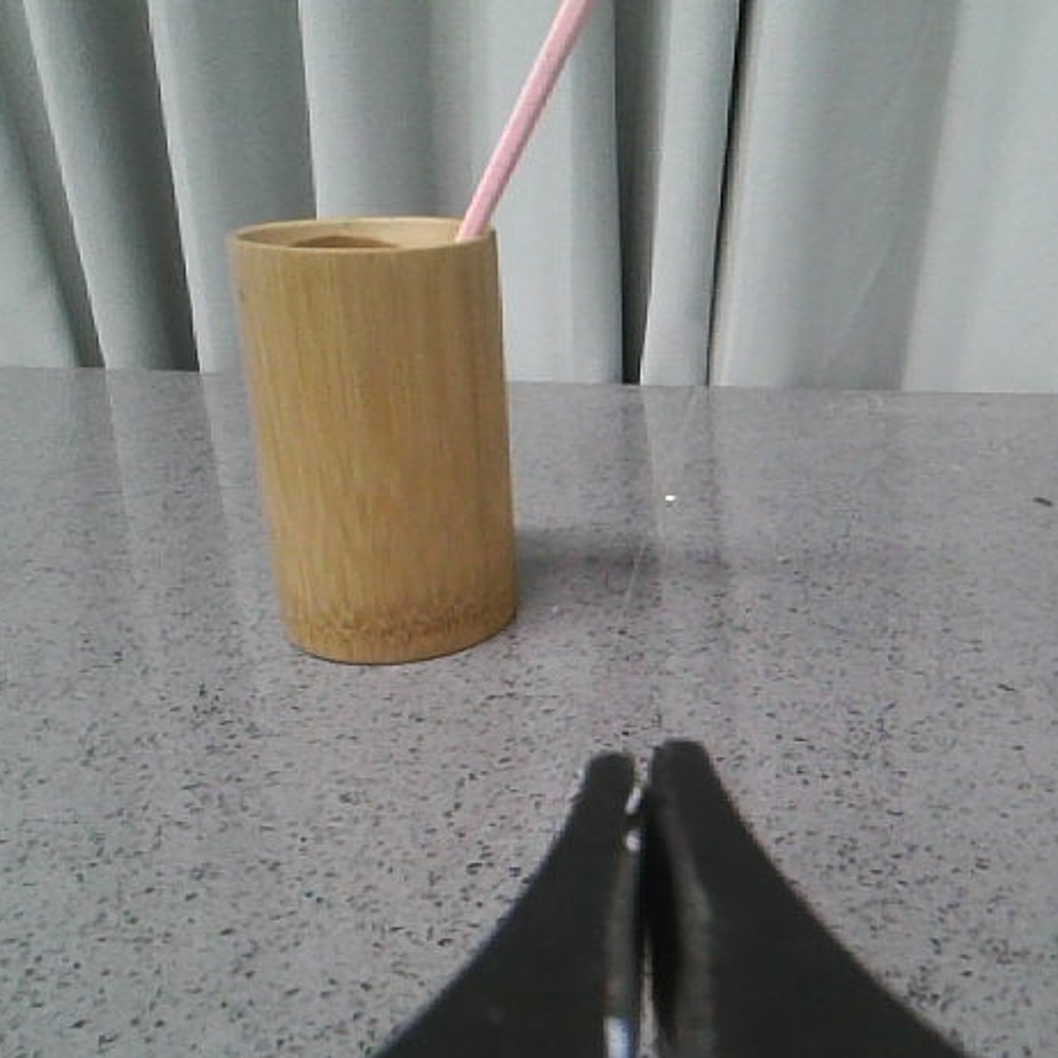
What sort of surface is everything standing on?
A shiny, speckled grey countertop

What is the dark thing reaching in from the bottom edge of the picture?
It looks like the black two-fingered gripper, with its fingers close together.

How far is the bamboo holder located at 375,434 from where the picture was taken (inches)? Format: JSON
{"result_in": 13}

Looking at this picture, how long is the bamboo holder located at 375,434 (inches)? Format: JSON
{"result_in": 6}

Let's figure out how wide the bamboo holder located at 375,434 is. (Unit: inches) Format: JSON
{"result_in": 3}

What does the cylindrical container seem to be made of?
It seems to be made of bamboo.

